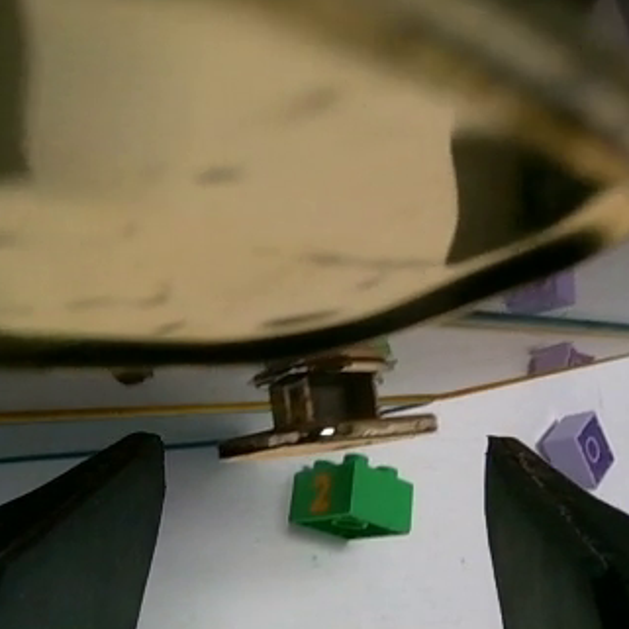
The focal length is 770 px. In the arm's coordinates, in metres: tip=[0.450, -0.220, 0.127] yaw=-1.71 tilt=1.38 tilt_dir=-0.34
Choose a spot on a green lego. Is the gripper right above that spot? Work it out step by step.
Green lego: at (347, 500)
Where the gripper would land: (50, 528)
Gap right in the image ≈ 0.088 m
Gap up in the image ≈ 0.019 m
Image right, in the arm's axes = (cos(yaw), sin(yaw)) = (cos(-1.71), sin(-1.71)) = (-0.139, -0.990)
Image up, in the arm's axes = (-sin(yaw), cos(yaw)) = (0.990, -0.139)
Move = gap right × image right + gap up × image up = 0.088 × (-0.139, -0.990) + 0.019 × (0.990, -0.139) = (0.007, -0.090) m
Target = tip + move = (0.450, -0.220) + (0.007, -0.090) = (0.457, -0.310) m
Length of the move = √(0.007² + (-0.090)²) = 0.090 m
Lined up (within 0.02 m)? 0.090 ≥ 0.02, so no
